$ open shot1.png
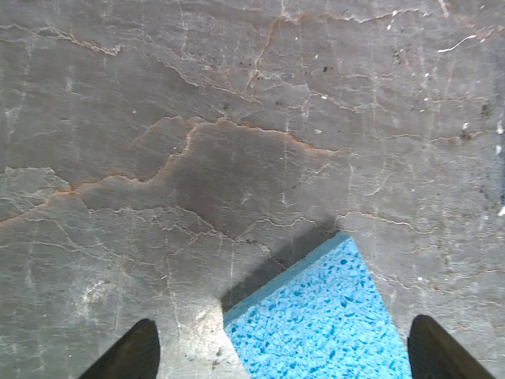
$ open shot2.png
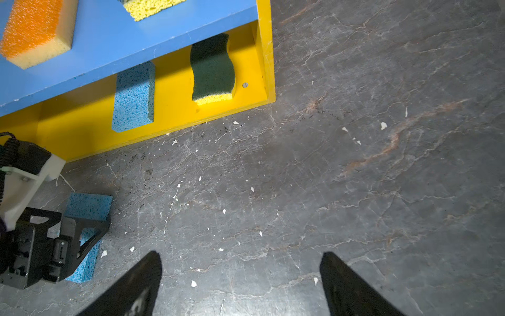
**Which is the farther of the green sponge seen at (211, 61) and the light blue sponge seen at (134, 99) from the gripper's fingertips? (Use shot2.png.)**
The light blue sponge

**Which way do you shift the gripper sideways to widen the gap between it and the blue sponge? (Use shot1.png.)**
Left

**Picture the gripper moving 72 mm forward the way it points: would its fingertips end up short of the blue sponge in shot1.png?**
No

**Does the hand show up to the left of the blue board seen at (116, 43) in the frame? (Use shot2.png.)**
No

